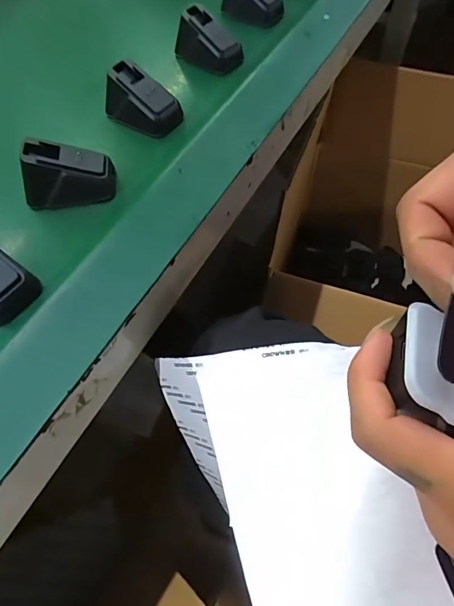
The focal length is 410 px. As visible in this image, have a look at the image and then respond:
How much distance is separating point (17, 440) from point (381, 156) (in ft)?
2.702

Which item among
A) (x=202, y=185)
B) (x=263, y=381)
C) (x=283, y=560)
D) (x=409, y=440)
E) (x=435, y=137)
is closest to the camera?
(x=409, y=440)

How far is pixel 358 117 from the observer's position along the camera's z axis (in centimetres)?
75.0

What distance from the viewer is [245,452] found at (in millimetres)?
235

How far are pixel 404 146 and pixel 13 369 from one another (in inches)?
31.69

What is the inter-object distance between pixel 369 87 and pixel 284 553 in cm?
72.7

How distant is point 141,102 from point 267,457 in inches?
12.25

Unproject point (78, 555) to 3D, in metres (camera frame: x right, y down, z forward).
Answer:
(-0.303, 0.514, 0.836)

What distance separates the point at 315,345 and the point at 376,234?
0.804 meters

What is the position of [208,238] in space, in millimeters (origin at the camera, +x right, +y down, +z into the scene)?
(-16, -55, 349)

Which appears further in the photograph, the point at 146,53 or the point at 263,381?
the point at 146,53

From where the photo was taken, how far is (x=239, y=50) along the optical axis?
1.395 feet

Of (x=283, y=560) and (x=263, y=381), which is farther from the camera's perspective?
(x=263, y=381)

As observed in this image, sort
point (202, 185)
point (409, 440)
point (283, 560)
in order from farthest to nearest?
point (202, 185), point (283, 560), point (409, 440)

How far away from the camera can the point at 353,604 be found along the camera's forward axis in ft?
0.694

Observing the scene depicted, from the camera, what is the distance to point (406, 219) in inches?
6.46

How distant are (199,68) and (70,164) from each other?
21.1cm

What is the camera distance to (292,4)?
1.633 feet

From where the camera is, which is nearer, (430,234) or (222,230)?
(430,234)

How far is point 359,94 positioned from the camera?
0.711 m

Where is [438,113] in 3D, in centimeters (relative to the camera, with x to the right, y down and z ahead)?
(37.7, -33.8, 73.2)

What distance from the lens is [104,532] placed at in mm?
851

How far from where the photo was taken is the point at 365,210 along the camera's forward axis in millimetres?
949
